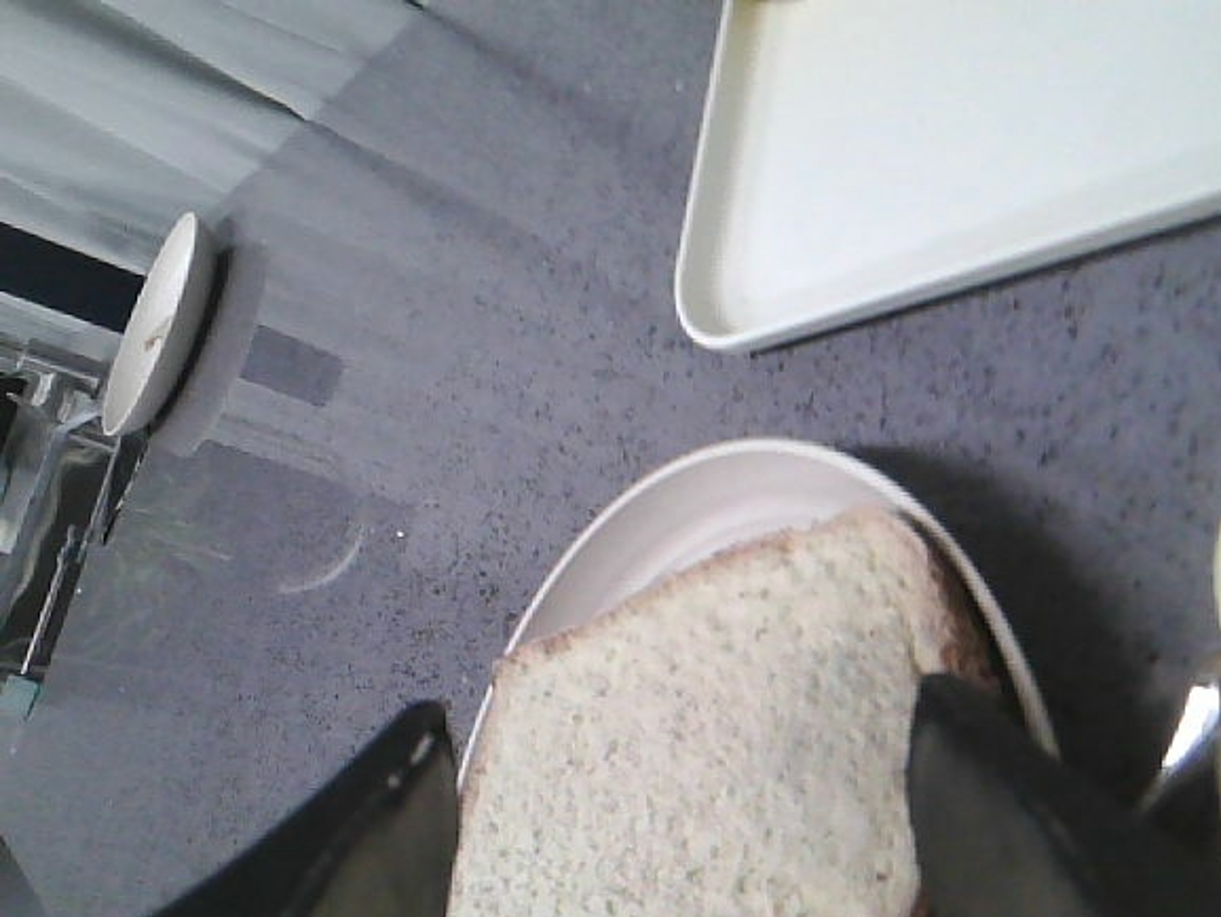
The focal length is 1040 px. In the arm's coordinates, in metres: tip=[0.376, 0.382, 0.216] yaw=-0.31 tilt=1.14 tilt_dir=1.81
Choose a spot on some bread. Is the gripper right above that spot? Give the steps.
Bread: pixel (687, 829)
Spot straight below the gripper: (1161, 868)
Offset right in the picture ≈ -0.054 m
Offset up in the picture ≈ 0.009 m
Picture right, in the arm's axes = (cos(yaw), sin(yaw)) = (cos(-0.31), sin(-0.31)) = (0.952, -0.305)
Picture up, in the arm's axes = (-sin(yaw), cos(yaw)) = (0.305, 0.952)
Move = offset right × picture right + offset up × picture up = -0.054 × (0.952, -0.305) + 0.009 × (0.305, 0.952) = (-0.049, 0.025) m
Target = tip + move = (0.376, 0.382) + (-0.049, 0.025) = (0.327, 0.407) m
Length of the move = √((-0.049)² + 0.025²) = 0.055 m
Lined up (within 0.02 m)? 0.055 ≥ 0.02, so no
